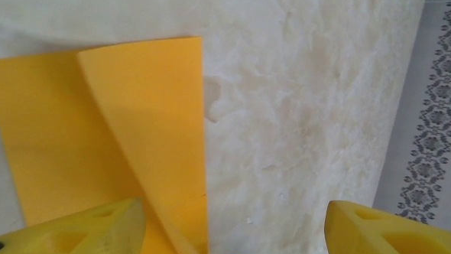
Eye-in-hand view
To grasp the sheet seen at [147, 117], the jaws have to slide left.
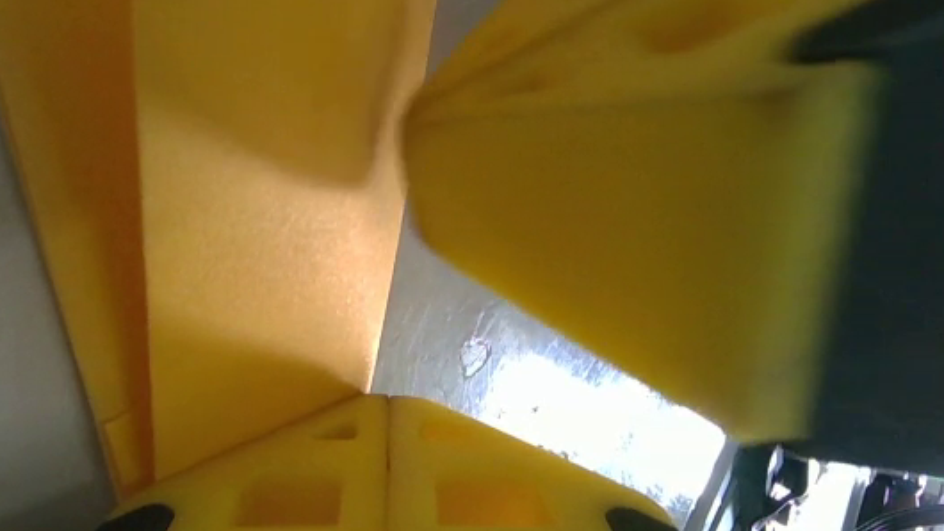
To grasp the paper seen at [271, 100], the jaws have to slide left.
